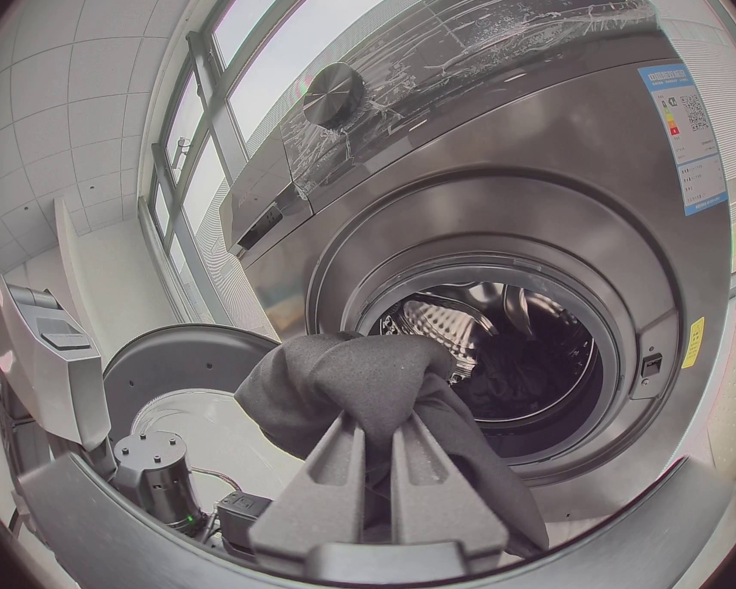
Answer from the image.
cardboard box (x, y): not in the image
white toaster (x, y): white toaster not visible
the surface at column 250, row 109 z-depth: 3.3 feet
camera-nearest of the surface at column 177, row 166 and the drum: the drum
